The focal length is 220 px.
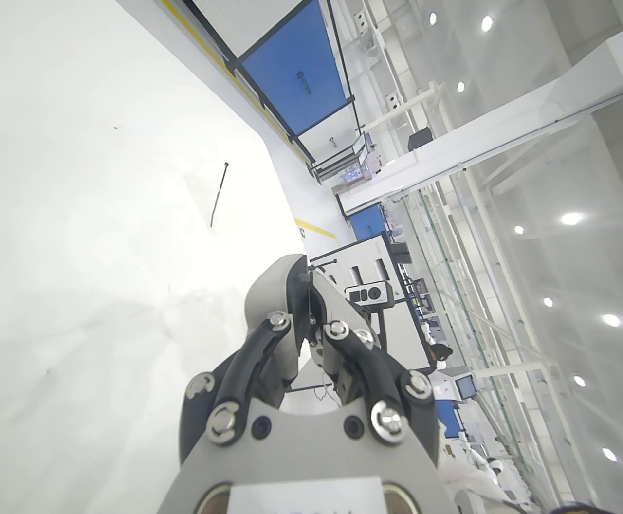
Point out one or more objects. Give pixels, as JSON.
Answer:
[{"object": "thin black zip tie", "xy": [223, 176]}]

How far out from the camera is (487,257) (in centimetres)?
384.8

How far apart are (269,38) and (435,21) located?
3861 millimetres

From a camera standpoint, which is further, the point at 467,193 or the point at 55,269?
the point at 467,193

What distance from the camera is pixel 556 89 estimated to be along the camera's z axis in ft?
7.541

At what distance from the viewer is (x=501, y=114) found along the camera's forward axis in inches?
99.29

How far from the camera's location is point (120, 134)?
22.4 centimetres

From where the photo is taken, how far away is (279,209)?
0.546 metres

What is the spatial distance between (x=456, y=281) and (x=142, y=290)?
5131mm

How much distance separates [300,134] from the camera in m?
2.462

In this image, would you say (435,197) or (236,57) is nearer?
(236,57)

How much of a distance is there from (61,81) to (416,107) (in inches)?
199.06

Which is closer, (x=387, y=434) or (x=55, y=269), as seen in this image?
(x=387, y=434)

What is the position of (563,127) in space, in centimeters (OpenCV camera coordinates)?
(274.6, -144.9, 230.6)

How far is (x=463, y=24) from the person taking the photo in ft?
10.398

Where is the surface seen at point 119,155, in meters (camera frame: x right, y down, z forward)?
(-0.186, -0.107, 0.216)

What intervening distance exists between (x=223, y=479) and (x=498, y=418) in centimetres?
618.0

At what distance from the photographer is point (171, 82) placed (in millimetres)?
321
